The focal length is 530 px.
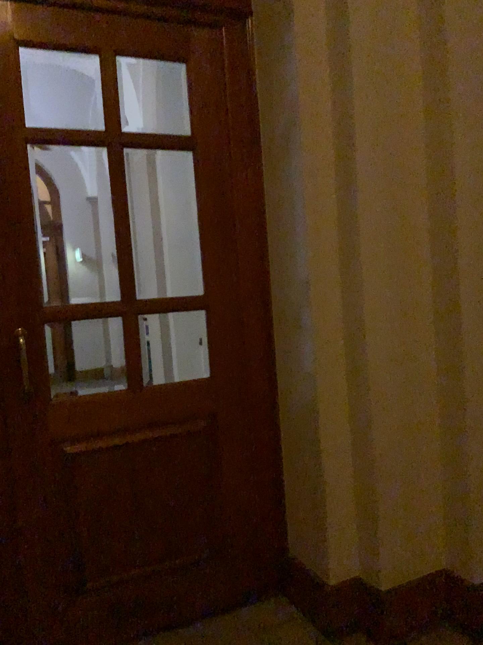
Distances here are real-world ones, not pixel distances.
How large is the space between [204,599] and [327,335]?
1319 mm

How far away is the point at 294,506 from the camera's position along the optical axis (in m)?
2.48

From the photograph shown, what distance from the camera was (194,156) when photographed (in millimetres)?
2385

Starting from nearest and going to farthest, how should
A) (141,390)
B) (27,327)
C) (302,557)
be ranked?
(27,327), (141,390), (302,557)

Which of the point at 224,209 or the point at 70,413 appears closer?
the point at 70,413

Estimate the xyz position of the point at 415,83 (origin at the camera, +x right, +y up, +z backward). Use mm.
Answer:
(702, 932, -2150)

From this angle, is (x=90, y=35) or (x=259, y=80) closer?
(x=90, y=35)

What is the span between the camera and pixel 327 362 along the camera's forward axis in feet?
7.18

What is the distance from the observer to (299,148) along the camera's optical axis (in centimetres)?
218

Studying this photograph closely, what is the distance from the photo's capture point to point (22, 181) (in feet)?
6.79

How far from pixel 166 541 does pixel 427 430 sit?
1.22 m

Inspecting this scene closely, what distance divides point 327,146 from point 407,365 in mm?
945

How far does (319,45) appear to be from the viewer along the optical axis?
6.94ft

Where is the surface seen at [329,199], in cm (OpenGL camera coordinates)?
(36, 47, -218)

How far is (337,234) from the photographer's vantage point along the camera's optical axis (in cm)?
217

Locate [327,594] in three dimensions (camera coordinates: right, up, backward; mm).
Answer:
(362, -1164, -2234)

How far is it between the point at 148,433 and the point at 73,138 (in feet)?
4.10

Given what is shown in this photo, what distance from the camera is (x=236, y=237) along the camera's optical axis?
7.92 ft

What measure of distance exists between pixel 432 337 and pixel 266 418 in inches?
32.4

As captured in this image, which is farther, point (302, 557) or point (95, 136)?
point (302, 557)

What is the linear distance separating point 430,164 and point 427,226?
0.81 ft

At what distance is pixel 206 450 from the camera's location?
2.41 metres

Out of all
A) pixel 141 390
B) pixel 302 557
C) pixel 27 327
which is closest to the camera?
pixel 27 327
